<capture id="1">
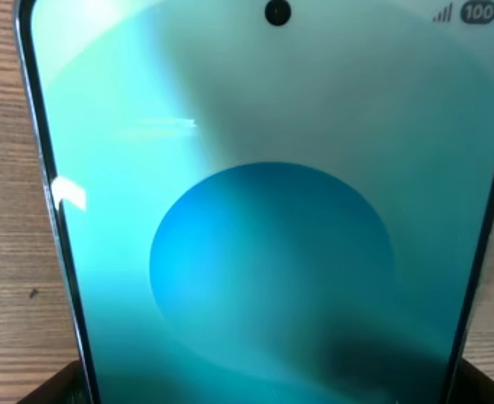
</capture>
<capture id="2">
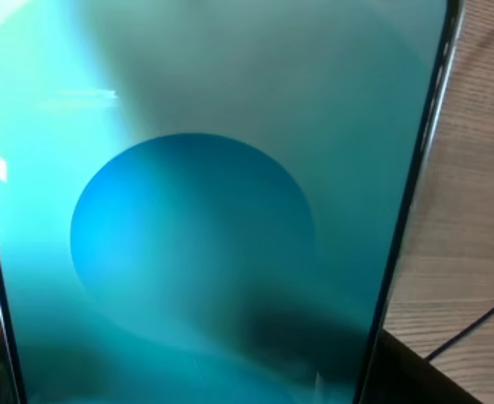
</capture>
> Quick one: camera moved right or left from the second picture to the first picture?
Left
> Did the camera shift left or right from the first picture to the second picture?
Right
